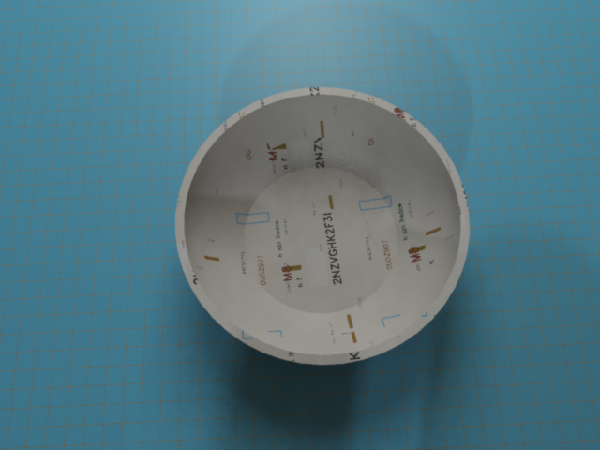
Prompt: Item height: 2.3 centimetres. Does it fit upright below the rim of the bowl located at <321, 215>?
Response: yes

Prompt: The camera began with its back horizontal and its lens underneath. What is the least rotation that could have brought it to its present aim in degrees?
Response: 19°

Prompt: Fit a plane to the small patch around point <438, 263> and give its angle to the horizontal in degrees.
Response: 57°

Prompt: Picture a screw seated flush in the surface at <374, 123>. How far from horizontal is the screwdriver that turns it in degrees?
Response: 26°

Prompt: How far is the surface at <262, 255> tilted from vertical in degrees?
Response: 90°

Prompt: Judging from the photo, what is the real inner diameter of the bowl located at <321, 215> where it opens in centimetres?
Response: 12.7 centimetres

